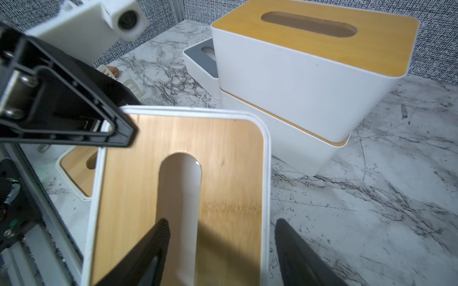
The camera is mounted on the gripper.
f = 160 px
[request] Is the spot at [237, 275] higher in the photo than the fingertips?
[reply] no
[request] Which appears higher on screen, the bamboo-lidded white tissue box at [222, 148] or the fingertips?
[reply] the bamboo-lidded white tissue box at [222, 148]
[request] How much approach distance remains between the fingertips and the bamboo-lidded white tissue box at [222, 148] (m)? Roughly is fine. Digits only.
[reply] 0.03
